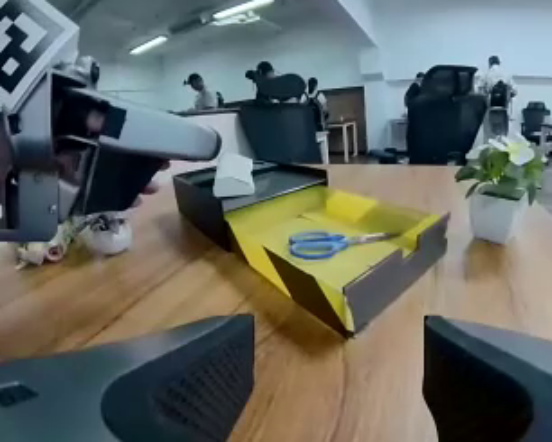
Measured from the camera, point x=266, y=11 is 4.122 metres away.
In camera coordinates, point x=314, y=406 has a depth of 0.167 metres.
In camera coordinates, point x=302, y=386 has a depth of 0.184 metres.
